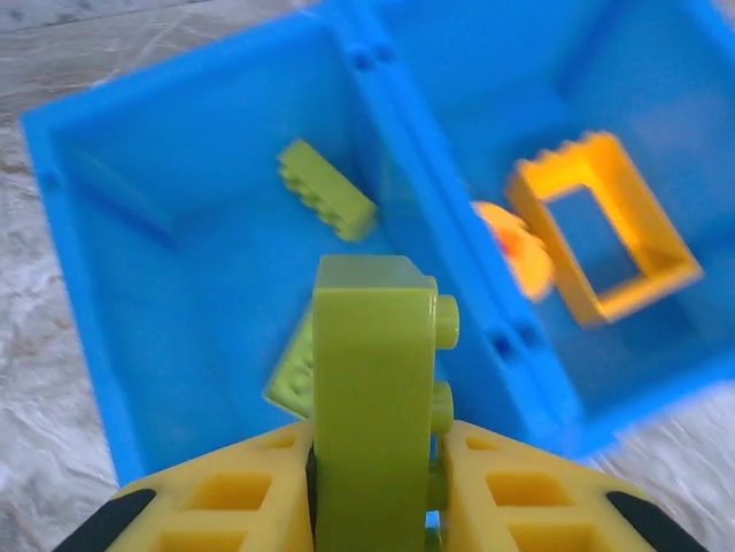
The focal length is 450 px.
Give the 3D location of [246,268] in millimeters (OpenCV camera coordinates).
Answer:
(-81, -5, 287)

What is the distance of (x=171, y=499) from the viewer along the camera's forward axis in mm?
60

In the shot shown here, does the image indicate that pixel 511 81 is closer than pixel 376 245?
No

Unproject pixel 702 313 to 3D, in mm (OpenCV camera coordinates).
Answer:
(194, 22, 263)

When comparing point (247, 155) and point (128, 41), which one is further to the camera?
point (128, 41)

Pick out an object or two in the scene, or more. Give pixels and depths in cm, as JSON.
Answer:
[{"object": "green brick", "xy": [373, 346], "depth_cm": 6.9}, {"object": "divider", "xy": [425, 173], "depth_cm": 18.3}, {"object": "blue bin", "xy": [69, 230], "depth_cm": 18.1}]

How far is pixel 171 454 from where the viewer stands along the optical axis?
0.179m

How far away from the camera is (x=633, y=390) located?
0.240 m

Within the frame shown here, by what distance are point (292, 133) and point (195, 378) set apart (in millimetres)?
145

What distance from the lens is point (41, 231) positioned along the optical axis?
0.987ft

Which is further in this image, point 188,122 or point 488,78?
point 488,78

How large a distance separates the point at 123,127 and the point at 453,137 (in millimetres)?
198

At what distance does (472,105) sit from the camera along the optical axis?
0.310 m

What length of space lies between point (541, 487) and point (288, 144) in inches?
9.48

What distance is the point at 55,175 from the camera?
187 millimetres

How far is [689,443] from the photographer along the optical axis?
0.861ft

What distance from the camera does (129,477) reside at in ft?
0.520

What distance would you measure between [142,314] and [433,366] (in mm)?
180
